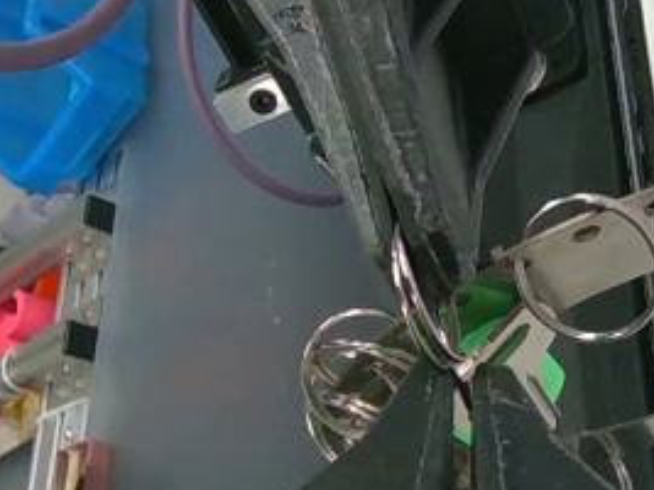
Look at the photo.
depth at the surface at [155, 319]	30.7 in.
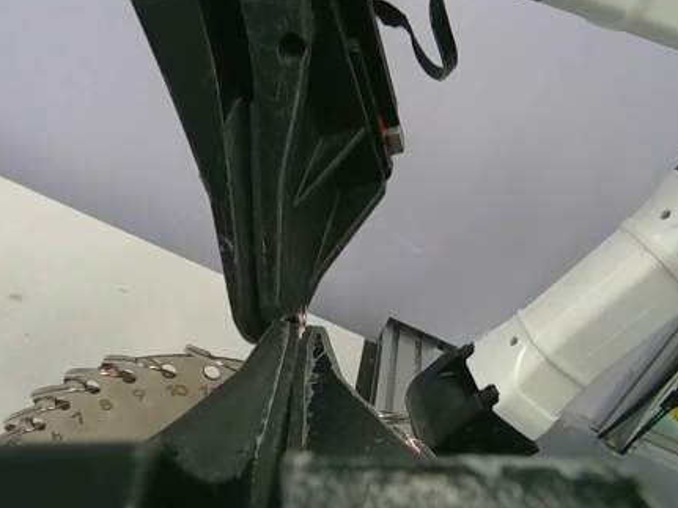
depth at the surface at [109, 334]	21.3 in.
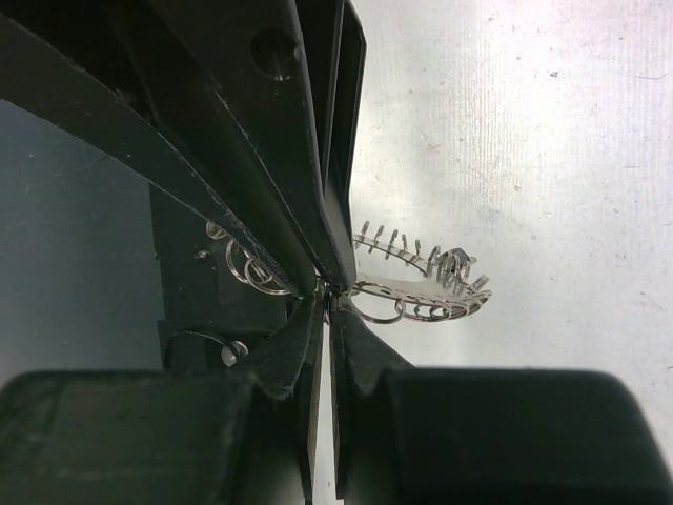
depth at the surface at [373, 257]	14.9 in.
